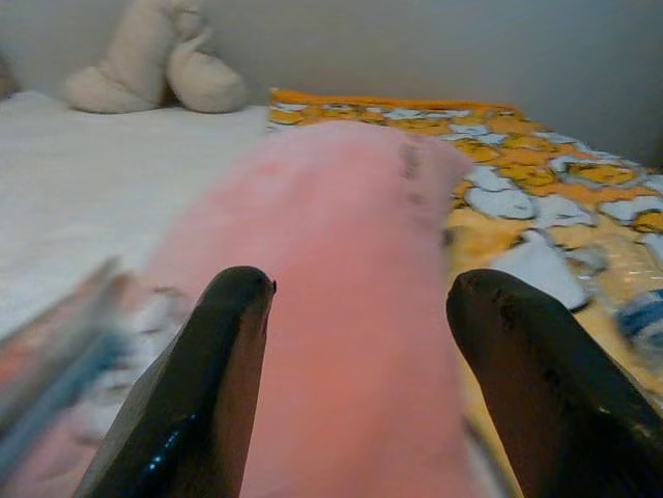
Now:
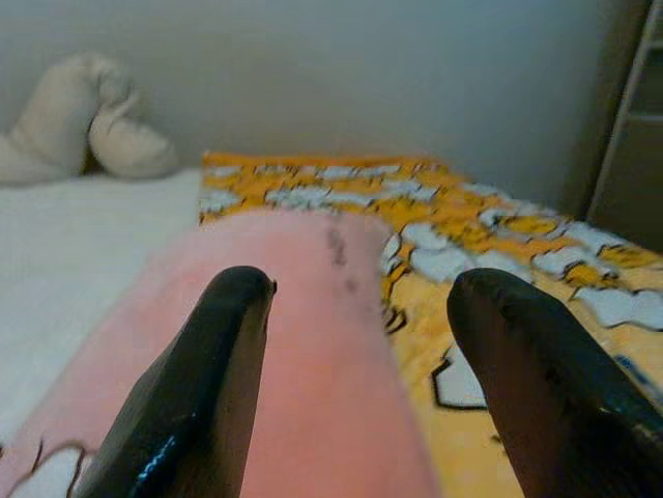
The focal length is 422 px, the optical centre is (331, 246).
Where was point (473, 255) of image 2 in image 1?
[535, 197]
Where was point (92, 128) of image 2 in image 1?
[170, 60]
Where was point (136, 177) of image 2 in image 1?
[208, 110]
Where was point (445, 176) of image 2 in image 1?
[519, 124]
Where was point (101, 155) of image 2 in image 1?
[177, 86]
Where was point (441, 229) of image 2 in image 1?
[504, 172]
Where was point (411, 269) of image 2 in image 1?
[466, 204]
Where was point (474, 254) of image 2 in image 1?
[536, 197]
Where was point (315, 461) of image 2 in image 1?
[340, 307]
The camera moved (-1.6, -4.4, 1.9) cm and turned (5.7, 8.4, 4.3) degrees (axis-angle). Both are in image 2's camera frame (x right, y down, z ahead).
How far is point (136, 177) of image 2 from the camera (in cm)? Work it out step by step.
Same point in image 1: (208, 110)
Lens distortion: small
Without the rotation = (208, 110) rotated by (-5.7, -8.4, -4.3) degrees = (133, 161)
Parallax in y = 161 - 177 = -16 px
Pixels from centre = 161 - 246 = -85 px
Depth = (focal length * move down - pixels from centre * move ahead) / parallax = (422 * (-4.4) - (-85) * 1.9) / (-16) = (-1856.8 - (-161.5)) / (-16) = -1695.3 / (-16) = 106.0 cm
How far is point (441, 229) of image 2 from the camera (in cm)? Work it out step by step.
Same point in image 1: (504, 172)
Lens distortion: small
Without the rotation = (504, 172) rotated by (-5.7, -8.4, -4.3) degrees = (430, 207)
Parallax in y = 207 - 229 = -22 px
Pixels from centre = 207 - 246 = -39 px
Depth = (focal length * move down - pixels from centre * move ahead) / parallax = (422 * (-4.4) - (-39) * 1.9) / (-22) = (-1856.8 - (-74.1)) / (-22) = -1782.7 / (-22) = 81.0 cm
